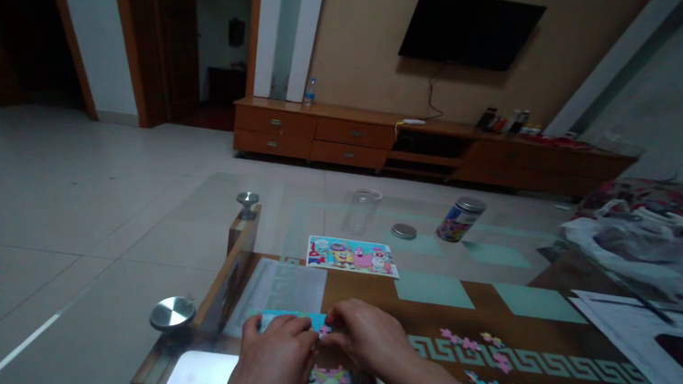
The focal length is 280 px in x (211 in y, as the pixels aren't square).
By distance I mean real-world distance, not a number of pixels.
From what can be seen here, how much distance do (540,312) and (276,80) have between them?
74.92 inches

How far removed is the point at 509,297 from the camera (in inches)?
19.77

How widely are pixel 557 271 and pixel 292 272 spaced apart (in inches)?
27.53

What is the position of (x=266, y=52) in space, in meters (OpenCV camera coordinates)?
(-0.458, -1.104, 1.675)

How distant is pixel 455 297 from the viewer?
47.0cm

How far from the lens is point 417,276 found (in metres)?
0.50

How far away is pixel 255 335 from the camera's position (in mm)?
287

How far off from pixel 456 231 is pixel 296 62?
66.31 inches

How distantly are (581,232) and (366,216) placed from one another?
21.74 inches

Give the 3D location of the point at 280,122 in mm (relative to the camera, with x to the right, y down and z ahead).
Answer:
(-364, -536, 1625)

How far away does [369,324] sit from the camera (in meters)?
0.30

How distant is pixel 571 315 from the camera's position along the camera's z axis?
1.631 feet

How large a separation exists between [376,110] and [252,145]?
2.960ft

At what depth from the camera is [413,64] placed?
6.092ft

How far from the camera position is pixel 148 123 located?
2.00 metres

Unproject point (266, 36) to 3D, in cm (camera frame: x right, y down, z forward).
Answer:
(-44.2, -119.1, 162.7)

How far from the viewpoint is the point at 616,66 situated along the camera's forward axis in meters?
1.82

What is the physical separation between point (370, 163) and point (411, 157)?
247 millimetres
